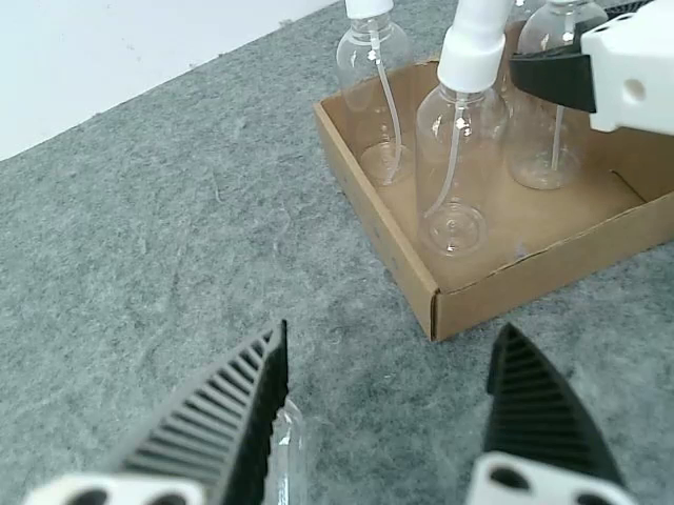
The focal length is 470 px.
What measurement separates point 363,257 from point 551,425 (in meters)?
0.209

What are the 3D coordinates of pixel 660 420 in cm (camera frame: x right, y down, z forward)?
(14.5, 7.3, 21.2)

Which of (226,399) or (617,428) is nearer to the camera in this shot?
(226,399)

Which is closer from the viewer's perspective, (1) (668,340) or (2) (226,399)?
(2) (226,399)

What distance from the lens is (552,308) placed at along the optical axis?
0.819 feet

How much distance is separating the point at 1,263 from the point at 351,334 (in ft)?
0.881

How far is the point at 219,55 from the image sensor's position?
0.463 meters

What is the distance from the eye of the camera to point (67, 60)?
40.4 cm

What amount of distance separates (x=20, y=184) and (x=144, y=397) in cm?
24.0

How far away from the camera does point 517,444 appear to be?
82mm

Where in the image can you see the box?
(527,285)

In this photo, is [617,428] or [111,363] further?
[111,363]

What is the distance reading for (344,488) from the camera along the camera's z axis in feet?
0.730

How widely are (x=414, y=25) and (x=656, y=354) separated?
327 mm

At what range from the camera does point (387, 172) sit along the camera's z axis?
32.3 centimetres

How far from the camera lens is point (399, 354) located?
0.253 m

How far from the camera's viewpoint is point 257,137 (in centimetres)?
36.6

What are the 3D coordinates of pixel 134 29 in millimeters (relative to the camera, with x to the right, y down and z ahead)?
(-175, -196, 412)
